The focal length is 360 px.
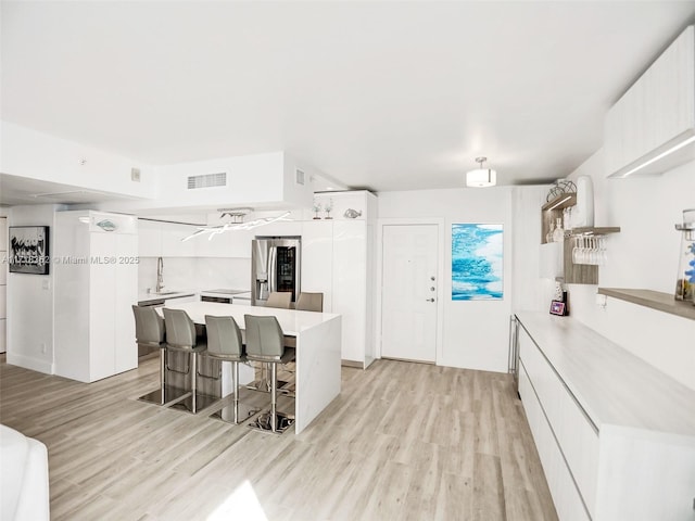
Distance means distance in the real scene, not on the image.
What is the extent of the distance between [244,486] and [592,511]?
2.05m

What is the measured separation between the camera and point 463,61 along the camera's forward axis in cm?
181

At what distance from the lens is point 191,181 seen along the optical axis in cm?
387

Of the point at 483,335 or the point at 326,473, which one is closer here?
the point at 326,473

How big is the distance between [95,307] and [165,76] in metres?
3.61

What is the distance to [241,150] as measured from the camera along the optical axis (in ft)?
11.1

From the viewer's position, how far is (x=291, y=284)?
545 centimetres

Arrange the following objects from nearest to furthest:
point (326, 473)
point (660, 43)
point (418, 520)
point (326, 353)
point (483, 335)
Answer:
point (660, 43) → point (418, 520) → point (326, 473) → point (326, 353) → point (483, 335)

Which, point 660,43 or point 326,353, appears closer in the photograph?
point 660,43

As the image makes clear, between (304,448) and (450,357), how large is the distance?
2.88 metres

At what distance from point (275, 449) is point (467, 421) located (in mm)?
1835

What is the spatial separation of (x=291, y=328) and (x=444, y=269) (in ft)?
8.81

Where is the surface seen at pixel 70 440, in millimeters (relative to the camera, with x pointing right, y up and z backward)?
(-2365, -1532, -3070)

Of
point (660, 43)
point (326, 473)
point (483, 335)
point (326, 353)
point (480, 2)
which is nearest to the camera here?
point (480, 2)

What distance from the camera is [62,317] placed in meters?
4.64

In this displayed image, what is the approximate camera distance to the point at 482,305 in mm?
5047

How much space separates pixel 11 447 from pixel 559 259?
4497mm

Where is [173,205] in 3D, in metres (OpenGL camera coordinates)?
(-1.91, 0.60, -3.96)

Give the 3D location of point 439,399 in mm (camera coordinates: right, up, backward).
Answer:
(1025, -1559, -4023)

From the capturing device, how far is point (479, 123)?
8.68 feet

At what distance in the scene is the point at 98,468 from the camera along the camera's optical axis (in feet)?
8.78

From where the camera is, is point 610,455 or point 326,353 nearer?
point 610,455

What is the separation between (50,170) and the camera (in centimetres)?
306
